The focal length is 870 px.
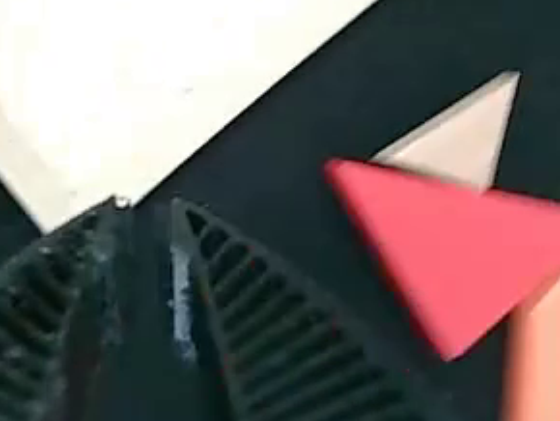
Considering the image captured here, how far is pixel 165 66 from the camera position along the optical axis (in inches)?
8.59

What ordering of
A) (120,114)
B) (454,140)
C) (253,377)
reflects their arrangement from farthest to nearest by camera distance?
(454,140), (120,114), (253,377)

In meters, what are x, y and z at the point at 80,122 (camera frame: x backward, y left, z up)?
(-0.211, 0.049, 0.021)

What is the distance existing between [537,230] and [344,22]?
8.7 centimetres

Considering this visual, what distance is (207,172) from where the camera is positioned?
0.23 metres

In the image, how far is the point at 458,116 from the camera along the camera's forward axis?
0.818 ft

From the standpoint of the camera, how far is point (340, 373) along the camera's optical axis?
10.0 centimetres

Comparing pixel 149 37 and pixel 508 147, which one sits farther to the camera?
pixel 508 147

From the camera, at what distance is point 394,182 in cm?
24.5

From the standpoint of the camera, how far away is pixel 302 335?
107 millimetres

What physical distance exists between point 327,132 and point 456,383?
0.283 ft

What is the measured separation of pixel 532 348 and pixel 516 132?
0.211 ft

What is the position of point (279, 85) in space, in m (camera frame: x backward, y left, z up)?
(-0.234, 0.000, 0.033)

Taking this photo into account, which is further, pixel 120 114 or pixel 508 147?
pixel 508 147

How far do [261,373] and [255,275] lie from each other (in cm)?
2.2

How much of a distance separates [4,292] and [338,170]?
0.468ft

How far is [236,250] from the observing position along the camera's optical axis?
4.88 inches

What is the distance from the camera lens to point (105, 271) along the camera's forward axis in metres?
0.12

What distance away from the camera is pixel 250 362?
0.10 meters

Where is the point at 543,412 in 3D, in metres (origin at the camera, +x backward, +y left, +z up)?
(-0.279, -0.078, -0.059)

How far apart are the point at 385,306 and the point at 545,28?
97 millimetres

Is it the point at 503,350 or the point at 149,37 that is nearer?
the point at 149,37

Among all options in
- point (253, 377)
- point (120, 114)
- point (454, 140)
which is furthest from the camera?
point (454, 140)
